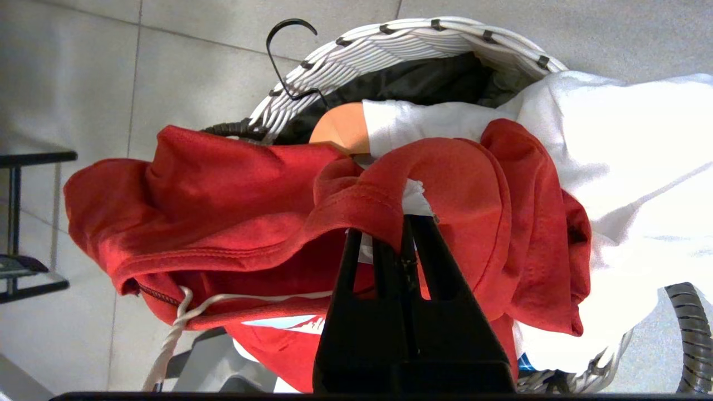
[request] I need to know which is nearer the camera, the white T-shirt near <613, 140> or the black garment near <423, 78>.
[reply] white T-shirt
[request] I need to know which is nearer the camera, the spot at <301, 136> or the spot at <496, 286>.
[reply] spot at <496, 286>
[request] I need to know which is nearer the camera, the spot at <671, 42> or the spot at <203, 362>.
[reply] spot at <671, 42>
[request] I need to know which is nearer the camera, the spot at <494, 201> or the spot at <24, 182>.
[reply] spot at <494, 201>
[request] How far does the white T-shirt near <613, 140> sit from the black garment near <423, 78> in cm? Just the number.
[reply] 15.4
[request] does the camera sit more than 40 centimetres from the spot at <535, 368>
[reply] no
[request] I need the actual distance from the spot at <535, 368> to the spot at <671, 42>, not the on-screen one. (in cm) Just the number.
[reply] 46.9
